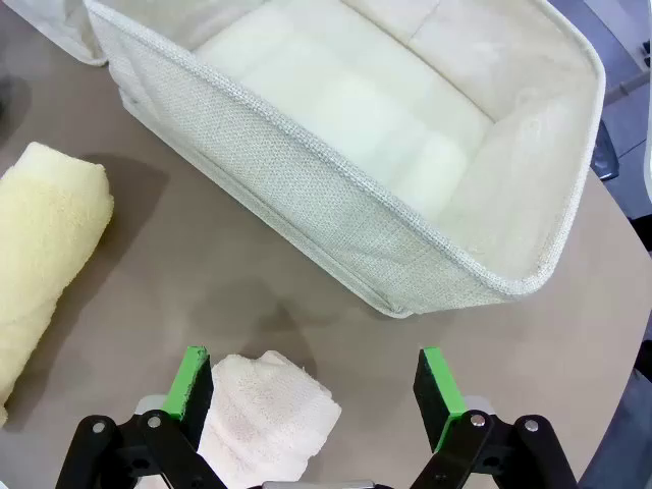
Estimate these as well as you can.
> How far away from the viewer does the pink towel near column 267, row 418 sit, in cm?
Close to 17.5 centimetres.
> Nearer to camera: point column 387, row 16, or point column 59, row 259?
Point column 59, row 259, by the look of it.
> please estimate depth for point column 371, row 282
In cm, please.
Looks like 22.4 centimetres.
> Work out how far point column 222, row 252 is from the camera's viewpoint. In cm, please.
I'd estimate 23.8 centimetres.
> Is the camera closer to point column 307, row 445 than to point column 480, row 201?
yes
